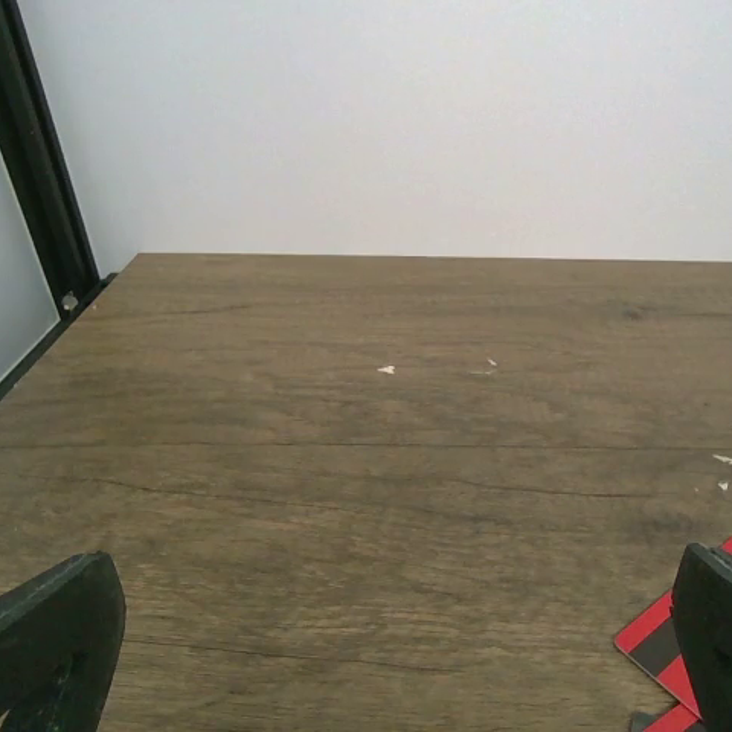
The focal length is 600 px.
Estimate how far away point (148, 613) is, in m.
0.221
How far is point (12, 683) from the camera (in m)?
0.070
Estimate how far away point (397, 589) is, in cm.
23.0
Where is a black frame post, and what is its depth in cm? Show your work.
Location: (29, 154)
Edge pixels: (5, 161), (58, 142)
Size in pixels = sqrt((58 - 5)^2 + (161 - 142)^2) = 56 px
True size ≈ 3.8 cm
Depth = focal length * true size / size in pixels = 600 * 3.8 / 56 = 40.7 cm
